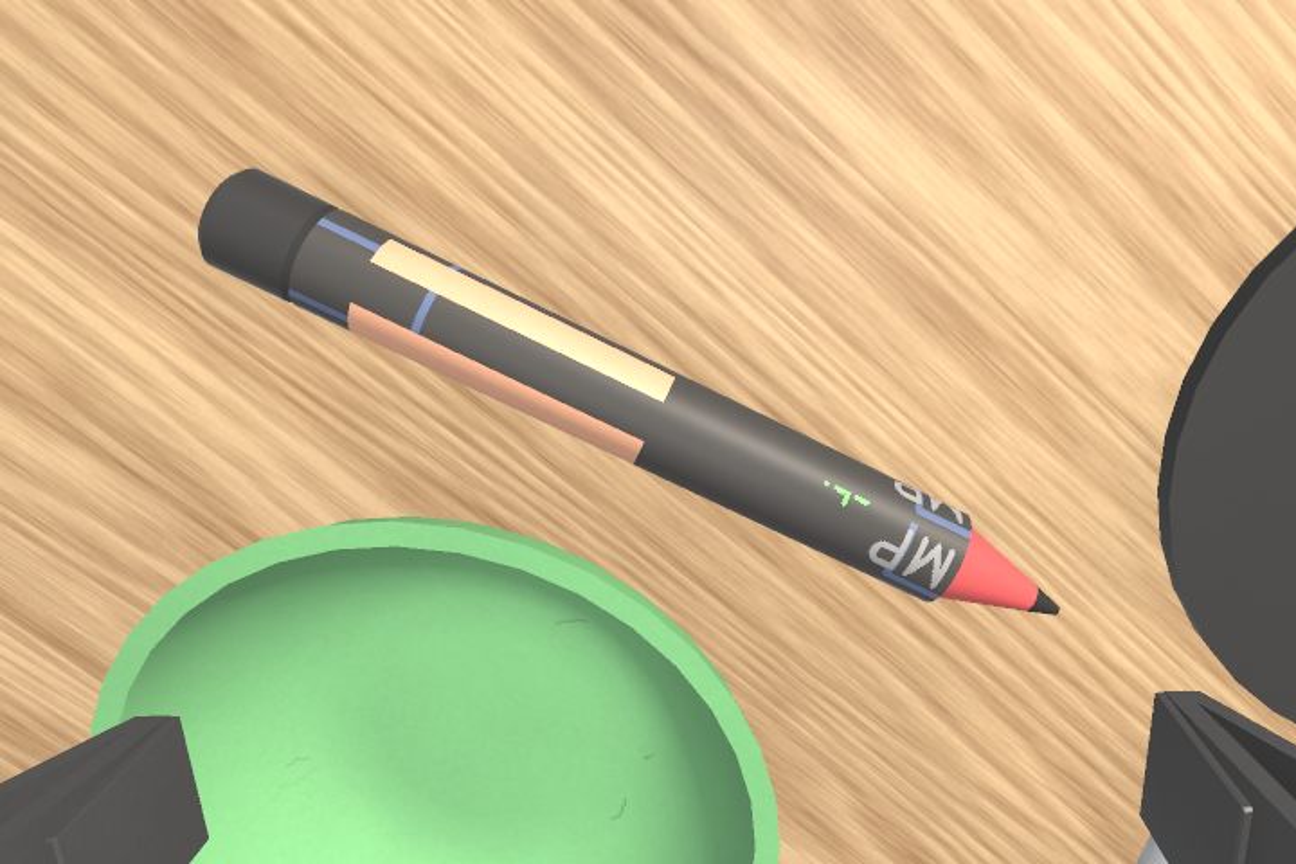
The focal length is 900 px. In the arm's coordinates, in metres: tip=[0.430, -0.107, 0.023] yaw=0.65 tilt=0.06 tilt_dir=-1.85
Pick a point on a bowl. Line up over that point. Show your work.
Bowl: pixel (441, 706)
Where the gripper would land: (689, 679)
Offset right in the image ≈ -0.038 m
Offset up in the image ≈ -0.012 m
Image right, in the arm's axes = (cos(yaw), sin(yaw)) = (cos(0.65), sin(0.65)) = (0.796, 0.605)
Image up, in the arm's axes = (-sin(yaw), cos(yaw)) = (-0.605, 0.796)
Move = offset right × image right + offset up × image up = -0.038 × (0.796, 0.605) + (-0.012) × (-0.605, 0.796) = (-0.023, -0.033) m
Target = tip + move = (0.430, -0.107) + (-0.023, -0.033) = (0.407, -0.140) m
Distance to move = √((-0.023)² + (-0.033)²) = 0.040 m
Lined up already (within 0.02 m)? 0.040 ≥ 0.02, so no
